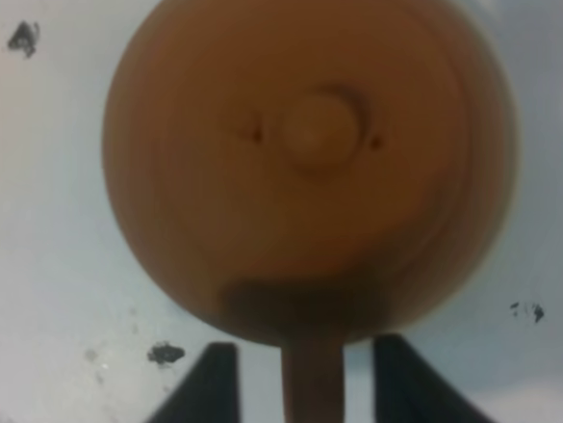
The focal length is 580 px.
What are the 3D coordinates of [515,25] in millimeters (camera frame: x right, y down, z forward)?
(68, -54, 171)

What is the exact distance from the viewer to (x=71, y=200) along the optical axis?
17.5 cm

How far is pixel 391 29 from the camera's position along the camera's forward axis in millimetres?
161

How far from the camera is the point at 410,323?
0.172m

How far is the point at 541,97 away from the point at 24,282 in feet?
0.533

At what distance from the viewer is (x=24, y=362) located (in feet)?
0.579

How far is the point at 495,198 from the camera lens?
0.169 m

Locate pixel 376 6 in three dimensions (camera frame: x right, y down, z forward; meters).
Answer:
(0.026, -0.056, 0.160)

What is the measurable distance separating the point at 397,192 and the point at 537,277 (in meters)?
0.050

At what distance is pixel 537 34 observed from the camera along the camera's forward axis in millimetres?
171

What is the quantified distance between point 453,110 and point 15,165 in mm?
129

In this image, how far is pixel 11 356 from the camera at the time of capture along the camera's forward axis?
0.177 meters

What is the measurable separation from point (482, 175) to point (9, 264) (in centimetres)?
14.2

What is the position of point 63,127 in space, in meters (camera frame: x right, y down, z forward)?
(-0.065, -0.025, 0.175)

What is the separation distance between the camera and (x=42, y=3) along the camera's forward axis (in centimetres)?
17.4

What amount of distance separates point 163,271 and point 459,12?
0.114 metres

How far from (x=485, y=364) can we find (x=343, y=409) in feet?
0.144

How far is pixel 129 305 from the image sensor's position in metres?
0.175
